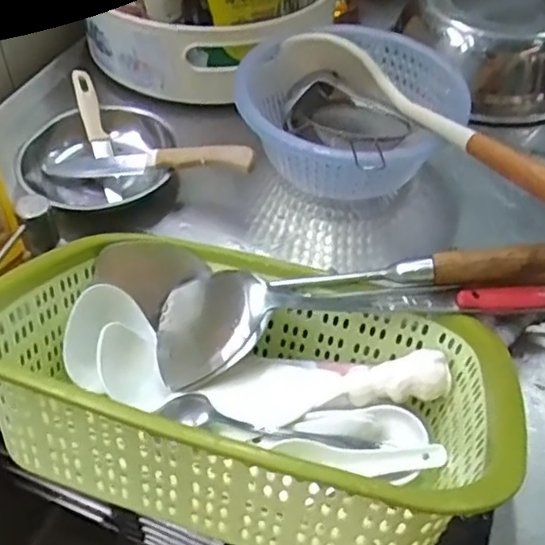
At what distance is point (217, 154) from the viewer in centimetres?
56.1

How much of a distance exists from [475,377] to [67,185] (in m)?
0.405

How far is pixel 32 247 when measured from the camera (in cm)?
51.9

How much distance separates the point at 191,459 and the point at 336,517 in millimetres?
80

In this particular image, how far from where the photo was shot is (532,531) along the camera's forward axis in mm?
409

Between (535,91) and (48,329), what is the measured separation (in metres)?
0.602

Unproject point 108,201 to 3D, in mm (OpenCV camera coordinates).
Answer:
(-154, -67, 590)

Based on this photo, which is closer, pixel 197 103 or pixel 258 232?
pixel 258 232

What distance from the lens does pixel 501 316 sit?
1.629ft

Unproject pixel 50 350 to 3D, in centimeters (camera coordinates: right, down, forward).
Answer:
(-16.2, 5.7, 45.7)

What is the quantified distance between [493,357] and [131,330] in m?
0.266

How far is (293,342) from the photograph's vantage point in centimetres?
52.6

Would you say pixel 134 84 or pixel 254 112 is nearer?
pixel 254 112

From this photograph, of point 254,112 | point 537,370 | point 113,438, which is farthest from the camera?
point 254,112

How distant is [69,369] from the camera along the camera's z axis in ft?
1.480

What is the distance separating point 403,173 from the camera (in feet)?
1.967

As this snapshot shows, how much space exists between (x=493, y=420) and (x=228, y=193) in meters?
0.338

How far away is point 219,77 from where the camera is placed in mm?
654

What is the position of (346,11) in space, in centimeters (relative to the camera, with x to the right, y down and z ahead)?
(10.1, -35.4, 86.0)

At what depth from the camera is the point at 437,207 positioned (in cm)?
60.6

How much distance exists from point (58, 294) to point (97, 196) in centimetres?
15.5

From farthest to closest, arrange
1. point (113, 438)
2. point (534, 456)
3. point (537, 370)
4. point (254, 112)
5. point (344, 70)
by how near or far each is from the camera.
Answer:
point (344, 70) → point (254, 112) → point (537, 370) → point (534, 456) → point (113, 438)

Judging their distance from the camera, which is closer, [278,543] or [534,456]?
[278,543]
